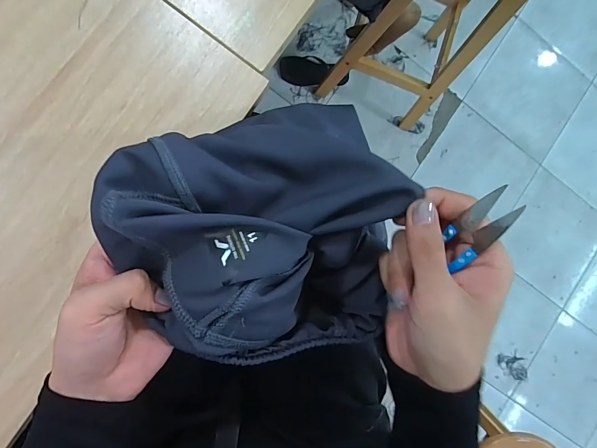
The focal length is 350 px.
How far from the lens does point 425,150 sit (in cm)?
131.5

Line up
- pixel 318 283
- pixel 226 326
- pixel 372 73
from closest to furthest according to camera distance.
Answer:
pixel 226 326 → pixel 318 283 → pixel 372 73

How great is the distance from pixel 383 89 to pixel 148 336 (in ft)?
4.093

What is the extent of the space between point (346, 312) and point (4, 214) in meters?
0.362

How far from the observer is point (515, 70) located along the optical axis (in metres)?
1.392

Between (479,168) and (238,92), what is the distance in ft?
3.962

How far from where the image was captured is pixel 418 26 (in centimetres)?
130.9

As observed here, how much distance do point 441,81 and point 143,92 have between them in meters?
0.870

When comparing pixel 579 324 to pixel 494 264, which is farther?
pixel 579 324

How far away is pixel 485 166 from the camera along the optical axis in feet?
4.430

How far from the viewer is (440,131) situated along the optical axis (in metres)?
1.325

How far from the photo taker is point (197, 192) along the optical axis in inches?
9.43

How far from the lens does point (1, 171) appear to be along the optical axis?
1.200 feet

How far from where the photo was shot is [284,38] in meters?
0.409

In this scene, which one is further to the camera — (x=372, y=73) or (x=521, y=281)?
(x=521, y=281)

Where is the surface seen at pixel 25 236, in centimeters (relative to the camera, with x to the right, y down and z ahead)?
(-28.4, 1.3, 36.8)

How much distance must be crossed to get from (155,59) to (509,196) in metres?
1.392

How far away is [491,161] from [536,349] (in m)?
0.762

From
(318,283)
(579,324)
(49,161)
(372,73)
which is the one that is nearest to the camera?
(318,283)

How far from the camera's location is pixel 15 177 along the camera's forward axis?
1.203ft

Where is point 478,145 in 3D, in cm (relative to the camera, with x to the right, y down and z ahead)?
(68.7, -30.1, 135.3)

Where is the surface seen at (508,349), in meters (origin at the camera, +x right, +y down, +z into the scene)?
(0.823, 0.494, 1.388)

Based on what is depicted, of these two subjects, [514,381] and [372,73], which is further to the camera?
[514,381]
